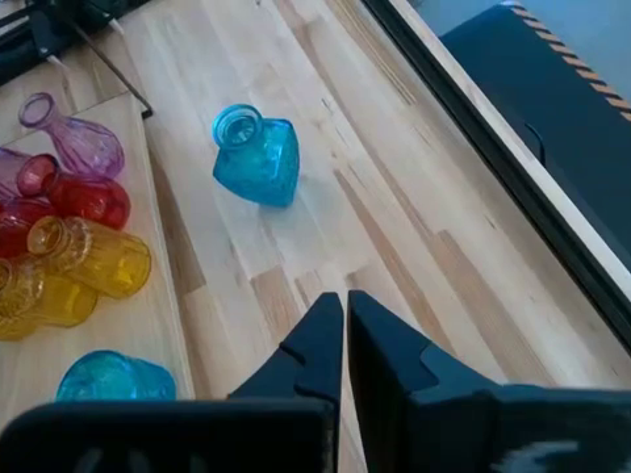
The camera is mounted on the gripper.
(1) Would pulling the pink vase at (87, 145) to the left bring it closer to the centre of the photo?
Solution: no
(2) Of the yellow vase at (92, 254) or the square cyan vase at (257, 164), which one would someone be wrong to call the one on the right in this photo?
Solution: the yellow vase
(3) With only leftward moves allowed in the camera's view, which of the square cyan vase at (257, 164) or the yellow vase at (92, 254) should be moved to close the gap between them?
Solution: the square cyan vase
